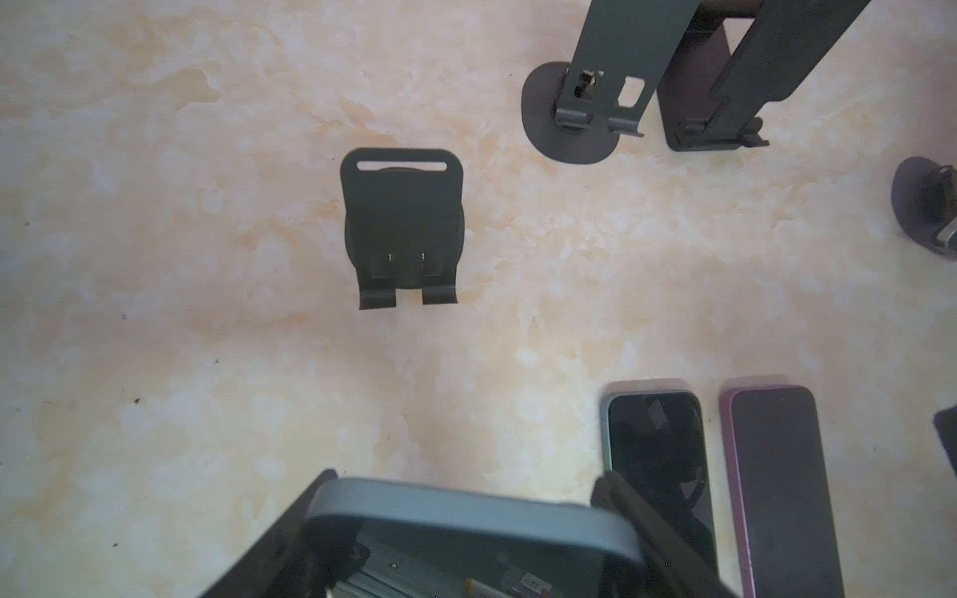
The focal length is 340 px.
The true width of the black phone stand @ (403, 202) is 6 cm.
